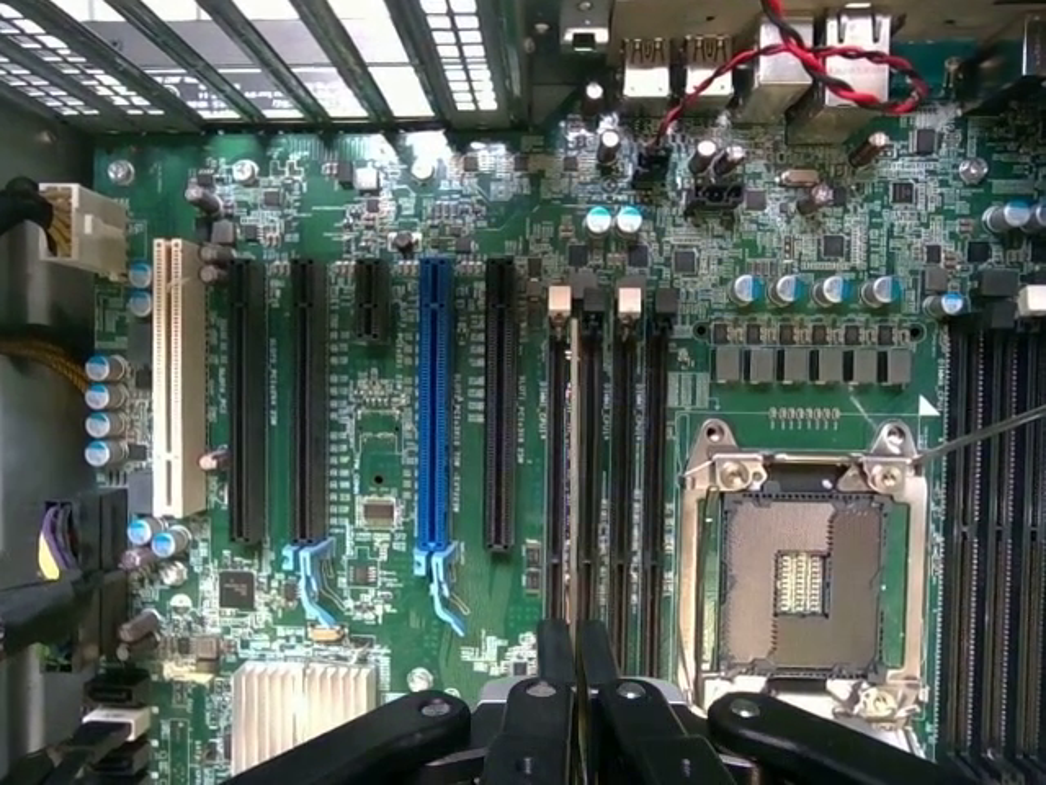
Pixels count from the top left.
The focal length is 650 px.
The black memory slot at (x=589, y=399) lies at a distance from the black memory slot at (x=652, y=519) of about 0.043 m.
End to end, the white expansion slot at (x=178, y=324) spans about 0.085 m.
